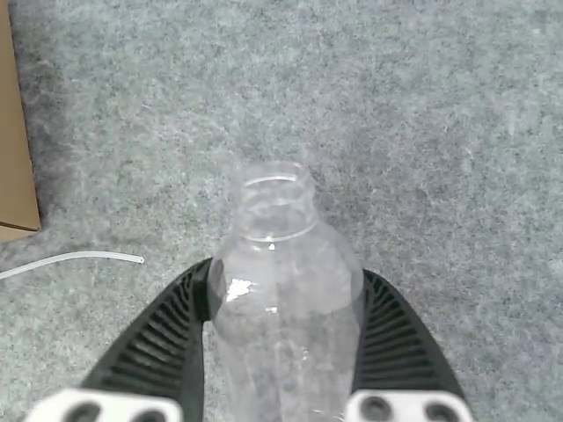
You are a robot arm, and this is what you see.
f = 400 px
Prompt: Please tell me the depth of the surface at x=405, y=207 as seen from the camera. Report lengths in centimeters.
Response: 21.5cm

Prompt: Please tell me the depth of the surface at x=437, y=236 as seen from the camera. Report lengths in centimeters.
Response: 21.1cm

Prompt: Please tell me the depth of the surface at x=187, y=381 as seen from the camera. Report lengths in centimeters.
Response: 8.9cm

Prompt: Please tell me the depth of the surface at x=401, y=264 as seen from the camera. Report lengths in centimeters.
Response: 20.9cm

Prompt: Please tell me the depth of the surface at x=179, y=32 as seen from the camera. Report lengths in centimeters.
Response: 24.4cm

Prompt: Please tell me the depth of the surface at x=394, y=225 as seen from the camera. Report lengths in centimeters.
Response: 21.3cm

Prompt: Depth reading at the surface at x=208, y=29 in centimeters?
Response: 24.3cm

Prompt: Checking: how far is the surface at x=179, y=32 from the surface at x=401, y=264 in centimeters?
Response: 19.0cm

